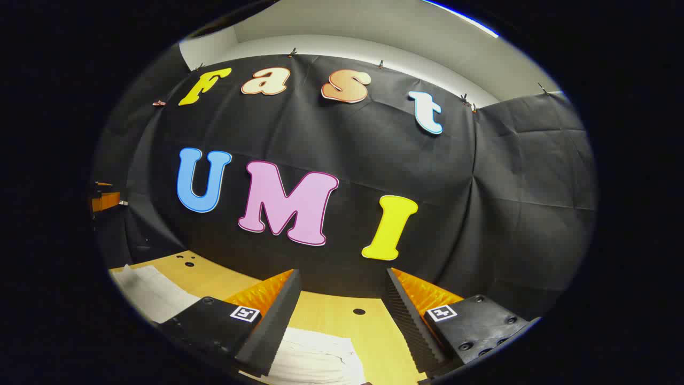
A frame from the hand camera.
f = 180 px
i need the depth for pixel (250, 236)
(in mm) ~657 millimetres
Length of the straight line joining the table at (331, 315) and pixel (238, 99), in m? ~1.168 metres
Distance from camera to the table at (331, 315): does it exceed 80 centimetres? No
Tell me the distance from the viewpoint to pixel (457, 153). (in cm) ~67.0 centimetres
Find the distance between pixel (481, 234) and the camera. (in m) ~0.622 metres
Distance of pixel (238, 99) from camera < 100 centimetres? Yes
